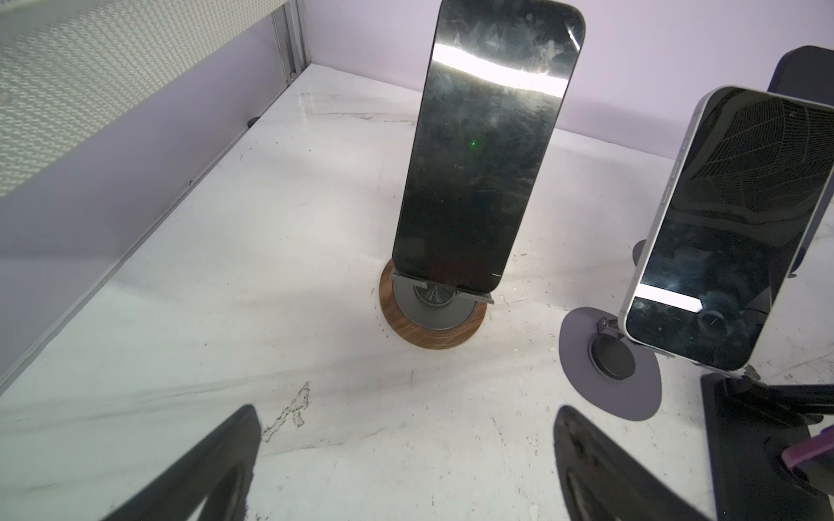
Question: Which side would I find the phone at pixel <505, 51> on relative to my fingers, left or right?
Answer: right

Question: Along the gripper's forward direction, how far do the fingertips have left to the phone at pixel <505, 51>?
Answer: roughly 11.1 cm

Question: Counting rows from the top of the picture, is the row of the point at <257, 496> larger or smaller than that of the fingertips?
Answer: larger

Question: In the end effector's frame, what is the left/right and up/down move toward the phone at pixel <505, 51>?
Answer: right 5.0 cm; up 10.7 cm

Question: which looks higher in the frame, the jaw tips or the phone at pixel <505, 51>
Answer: the phone at pixel <505, 51>

